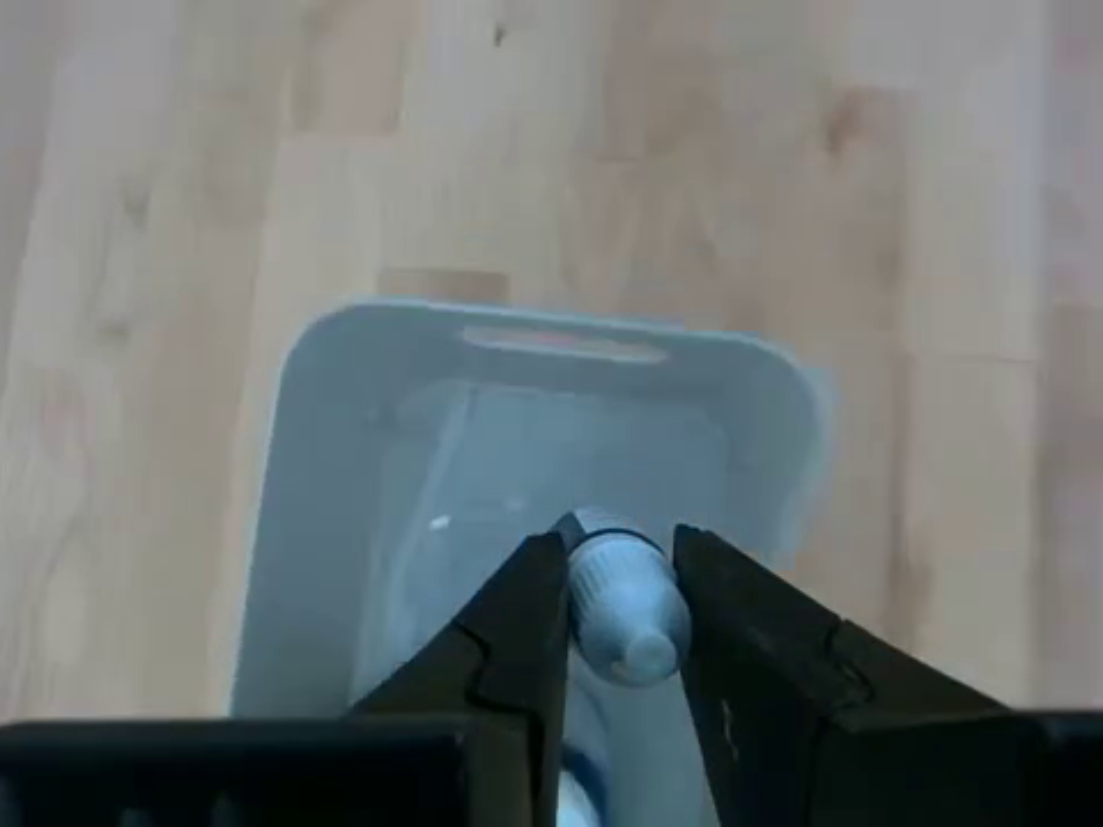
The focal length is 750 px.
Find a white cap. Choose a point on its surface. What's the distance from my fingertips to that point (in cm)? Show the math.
Where the fingertips would meet: pixel (612, 550), depth ≈ 11.0 cm
White cap: pixel (633, 616), depth ≈ 8.8 cm
Forward = object depth - fingertip depth = 8.8 - 11.0 = -2.2 cm
Right of the fingertips ≈ 0.0 cm
Down from the fingertips ≈ 0.4 cm
Distance = √(forward² + right² + down²) = √((-2.2)² + 0.0² + 0.4²) = 2.2 cm
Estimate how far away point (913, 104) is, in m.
0.25
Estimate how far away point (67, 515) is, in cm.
26.3
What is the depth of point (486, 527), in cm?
25.0
